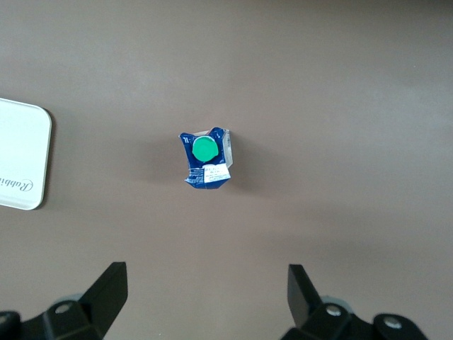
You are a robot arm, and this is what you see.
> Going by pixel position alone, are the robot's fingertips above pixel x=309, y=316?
Yes.
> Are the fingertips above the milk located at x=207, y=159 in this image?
No.
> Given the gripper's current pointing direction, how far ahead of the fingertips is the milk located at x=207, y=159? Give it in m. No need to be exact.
Something like 0.20 metres.
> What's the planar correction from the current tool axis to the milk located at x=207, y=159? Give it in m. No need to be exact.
Adjust 0.01 metres left and 0.05 metres up.
